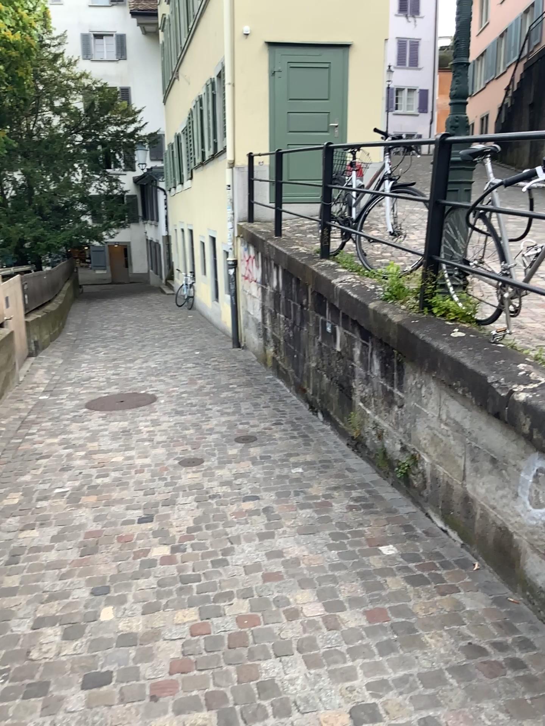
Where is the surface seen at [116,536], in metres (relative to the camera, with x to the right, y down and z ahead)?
(-0.85, 0.99, 3.31)

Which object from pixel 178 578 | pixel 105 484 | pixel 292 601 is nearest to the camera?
pixel 292 601

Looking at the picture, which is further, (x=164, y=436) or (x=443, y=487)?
(x=164, y=436)

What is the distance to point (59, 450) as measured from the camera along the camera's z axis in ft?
15.7

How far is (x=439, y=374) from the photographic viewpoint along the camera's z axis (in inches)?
121

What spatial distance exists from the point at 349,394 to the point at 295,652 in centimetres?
254

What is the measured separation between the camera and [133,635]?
245 cm

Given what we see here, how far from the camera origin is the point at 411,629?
7.87ft

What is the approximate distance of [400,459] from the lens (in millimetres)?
3764

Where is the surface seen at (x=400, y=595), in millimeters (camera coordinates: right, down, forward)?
(564, 1053, 2639)

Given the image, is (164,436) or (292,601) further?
(164,436)

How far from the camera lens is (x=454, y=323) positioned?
324 centimetres

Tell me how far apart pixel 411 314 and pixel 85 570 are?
87.9 inches

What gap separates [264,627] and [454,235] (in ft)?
7.79

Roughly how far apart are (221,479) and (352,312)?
1.44 m

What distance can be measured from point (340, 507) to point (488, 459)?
42.4 inches

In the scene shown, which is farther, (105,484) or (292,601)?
(105,484)

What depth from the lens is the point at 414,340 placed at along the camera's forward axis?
3279mm

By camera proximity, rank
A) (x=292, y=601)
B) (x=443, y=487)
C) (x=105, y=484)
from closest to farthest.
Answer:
(x=292, y=601)
(x=443, y=487)
(x=105, y=484)

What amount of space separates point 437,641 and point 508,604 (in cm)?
43

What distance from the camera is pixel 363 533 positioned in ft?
10.6

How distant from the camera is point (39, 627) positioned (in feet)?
8.33

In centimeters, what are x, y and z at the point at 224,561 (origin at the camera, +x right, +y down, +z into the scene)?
(-23, 102, 299)
